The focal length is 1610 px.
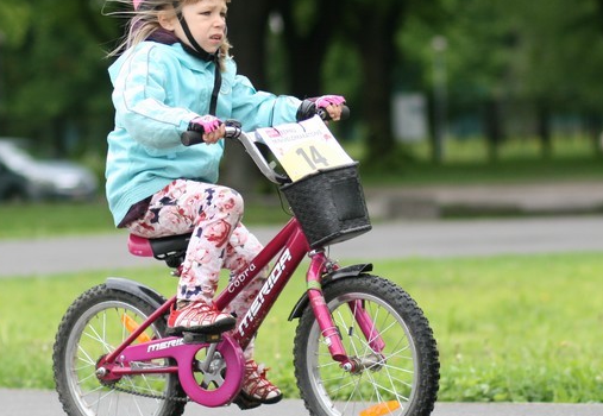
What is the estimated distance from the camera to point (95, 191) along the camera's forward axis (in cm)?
3646

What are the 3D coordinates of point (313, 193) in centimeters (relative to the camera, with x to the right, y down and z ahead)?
(4, -5, 568)

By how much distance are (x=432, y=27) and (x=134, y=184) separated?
40176mm

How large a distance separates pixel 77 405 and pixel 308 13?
1611 inches

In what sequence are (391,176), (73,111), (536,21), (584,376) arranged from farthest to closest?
1. (73,111)
2. (536,21)
3. (391,176)
4. (584,376)

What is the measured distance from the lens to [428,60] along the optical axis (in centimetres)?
7527

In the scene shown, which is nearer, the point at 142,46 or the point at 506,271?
the point at 142,46

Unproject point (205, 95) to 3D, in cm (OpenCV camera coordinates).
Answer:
(-37, -43, 612)

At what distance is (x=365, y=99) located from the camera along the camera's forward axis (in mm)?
43440

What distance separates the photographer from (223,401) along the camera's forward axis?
5.96 m

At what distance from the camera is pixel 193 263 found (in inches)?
233

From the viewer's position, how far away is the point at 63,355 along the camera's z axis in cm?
651

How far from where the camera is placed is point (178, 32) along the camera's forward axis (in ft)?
19.9

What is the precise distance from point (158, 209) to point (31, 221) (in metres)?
19.0

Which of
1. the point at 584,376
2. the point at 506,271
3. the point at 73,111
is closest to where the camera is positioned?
the point at 584,376

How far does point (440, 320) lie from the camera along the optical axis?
1048cm

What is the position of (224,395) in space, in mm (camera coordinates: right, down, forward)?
(-287, 694, 5960)

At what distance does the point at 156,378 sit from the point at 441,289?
21.0 feet

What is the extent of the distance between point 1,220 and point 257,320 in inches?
770

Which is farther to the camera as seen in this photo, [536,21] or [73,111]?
[73,111]

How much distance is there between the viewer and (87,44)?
68.5m

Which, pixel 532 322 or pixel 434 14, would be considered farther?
pixel 434 14

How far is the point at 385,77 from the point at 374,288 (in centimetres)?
3865
